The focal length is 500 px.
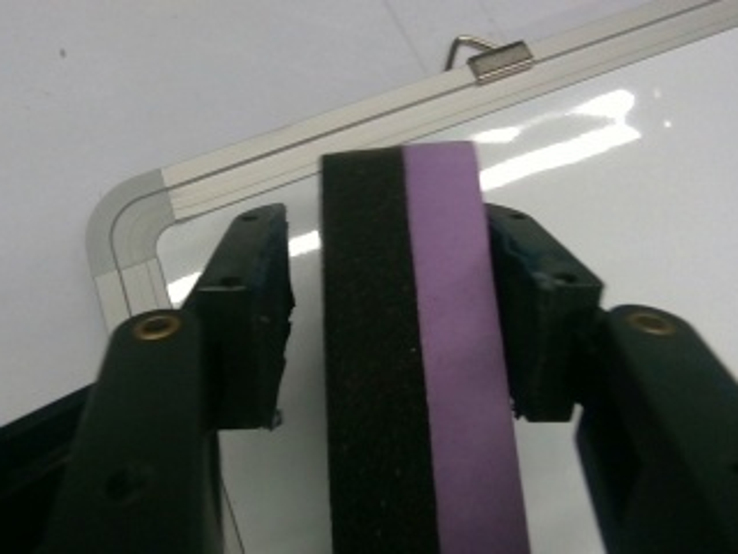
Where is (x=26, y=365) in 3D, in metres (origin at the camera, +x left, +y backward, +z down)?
(0.094, -0.134, 0.024)

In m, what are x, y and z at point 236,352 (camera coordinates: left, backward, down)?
(0.021, -0.080, 0.012)

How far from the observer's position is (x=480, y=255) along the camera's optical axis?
3.80 inches

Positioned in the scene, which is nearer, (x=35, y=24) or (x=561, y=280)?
(x=561, y=280)

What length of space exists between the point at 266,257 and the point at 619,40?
0.136m

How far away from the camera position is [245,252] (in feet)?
0.296

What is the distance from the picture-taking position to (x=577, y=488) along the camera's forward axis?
121mm

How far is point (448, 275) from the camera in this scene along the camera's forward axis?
0.310 ft

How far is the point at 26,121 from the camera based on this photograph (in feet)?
0.514

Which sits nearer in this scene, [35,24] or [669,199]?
[669,199]

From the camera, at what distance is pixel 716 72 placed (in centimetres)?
15.6

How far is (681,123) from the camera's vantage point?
15.0 centimetres

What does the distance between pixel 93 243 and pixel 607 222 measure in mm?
141

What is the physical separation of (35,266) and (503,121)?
0.144m

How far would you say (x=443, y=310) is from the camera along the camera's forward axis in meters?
0.092

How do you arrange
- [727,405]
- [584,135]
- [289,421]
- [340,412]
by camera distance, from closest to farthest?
[727,405]
[340,412]
[289,421]
[584,135]

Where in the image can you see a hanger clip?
[492, 56]

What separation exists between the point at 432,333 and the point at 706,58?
0.138 meters
